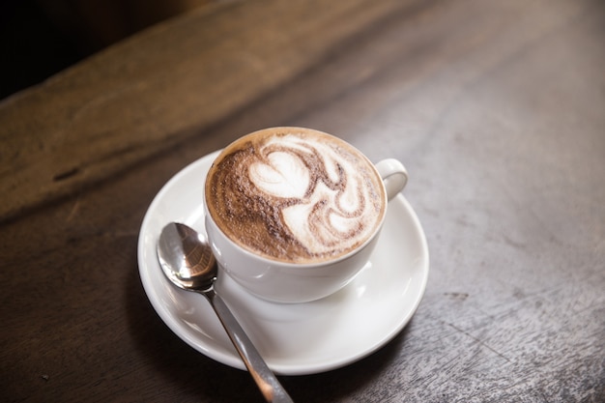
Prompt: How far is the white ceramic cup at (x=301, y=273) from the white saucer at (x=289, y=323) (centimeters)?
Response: 4.3 cm

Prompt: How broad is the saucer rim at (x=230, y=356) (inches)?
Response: 5.9 in

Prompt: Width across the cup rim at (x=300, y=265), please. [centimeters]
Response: 9.0 cm

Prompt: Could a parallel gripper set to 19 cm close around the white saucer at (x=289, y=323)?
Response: yes

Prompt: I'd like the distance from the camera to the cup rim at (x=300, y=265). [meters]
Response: 0.373 m

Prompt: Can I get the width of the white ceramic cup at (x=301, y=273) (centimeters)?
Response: 10.1 cm

